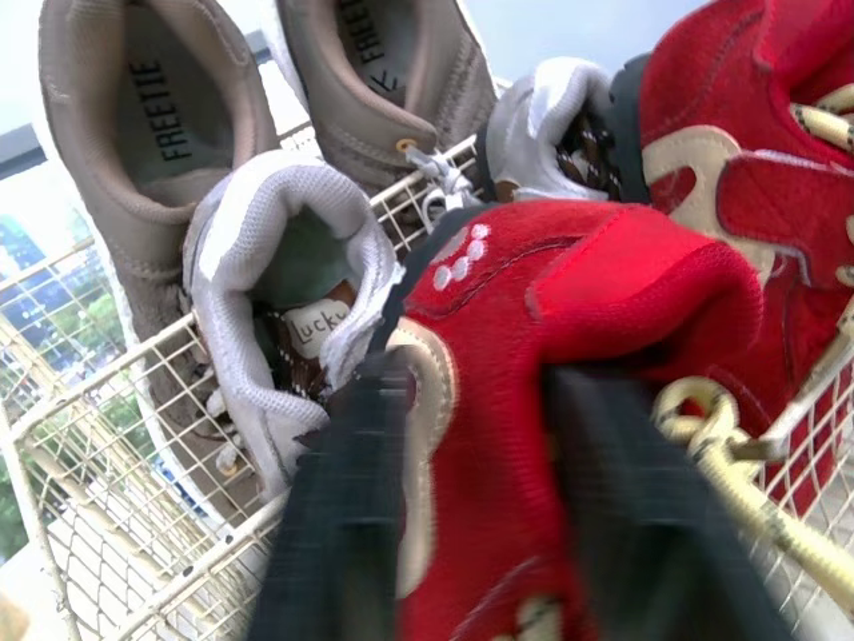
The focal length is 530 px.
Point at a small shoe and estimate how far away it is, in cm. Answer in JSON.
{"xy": [398, 66], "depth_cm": 21.8}
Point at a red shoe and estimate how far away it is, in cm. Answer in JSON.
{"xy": [538, 283], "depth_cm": 9.1}
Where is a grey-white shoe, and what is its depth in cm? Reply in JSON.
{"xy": [167, 119], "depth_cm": 17.9}
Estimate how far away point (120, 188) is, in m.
0.17
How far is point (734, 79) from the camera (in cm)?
14.1
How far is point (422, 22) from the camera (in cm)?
21.4
